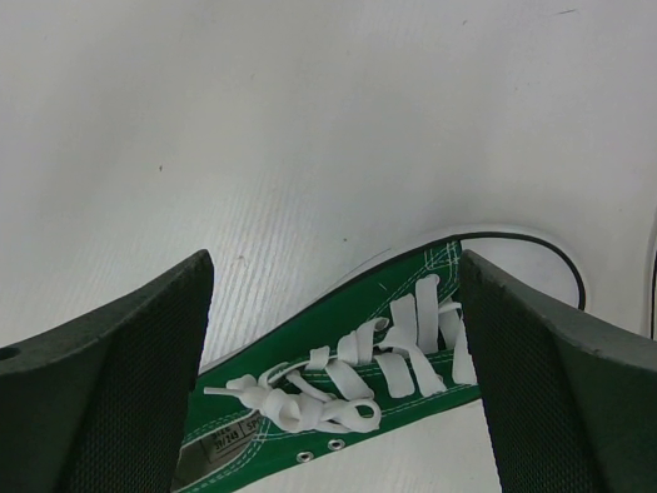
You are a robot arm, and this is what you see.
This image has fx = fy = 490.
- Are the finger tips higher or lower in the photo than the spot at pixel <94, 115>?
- Lower
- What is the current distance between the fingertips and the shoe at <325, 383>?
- Around 104 millimetres
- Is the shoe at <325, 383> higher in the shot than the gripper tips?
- No
